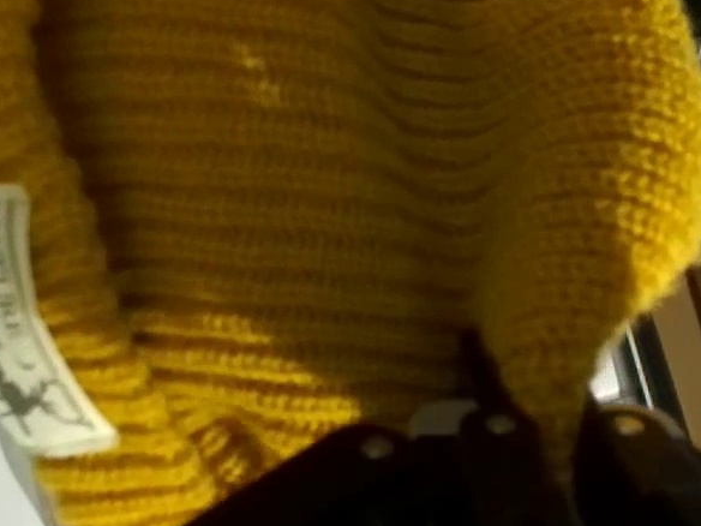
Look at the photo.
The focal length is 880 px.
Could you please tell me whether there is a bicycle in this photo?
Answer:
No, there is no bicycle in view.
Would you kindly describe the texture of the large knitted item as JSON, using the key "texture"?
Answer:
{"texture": "ribbed"}
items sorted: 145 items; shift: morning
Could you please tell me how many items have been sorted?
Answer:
145 items
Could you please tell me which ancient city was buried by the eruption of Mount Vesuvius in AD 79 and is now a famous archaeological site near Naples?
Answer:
That city was Pompeii.
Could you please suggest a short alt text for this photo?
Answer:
Close-up of yellow knitwear with a label
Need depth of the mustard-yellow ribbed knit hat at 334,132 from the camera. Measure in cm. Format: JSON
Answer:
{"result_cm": 15.1}
